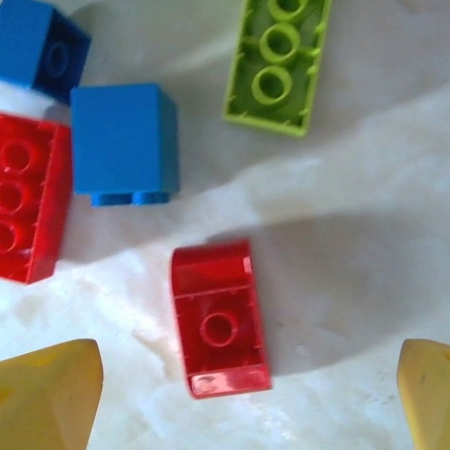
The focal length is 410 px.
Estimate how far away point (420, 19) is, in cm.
16.8
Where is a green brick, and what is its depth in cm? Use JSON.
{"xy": [274, 75], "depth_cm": 15.4}
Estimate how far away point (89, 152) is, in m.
0.145
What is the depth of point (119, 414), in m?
0.177
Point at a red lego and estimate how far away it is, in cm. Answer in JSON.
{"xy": [19, 189], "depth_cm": 15.8}
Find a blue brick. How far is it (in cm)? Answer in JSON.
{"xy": [125, 140], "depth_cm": 14.4}
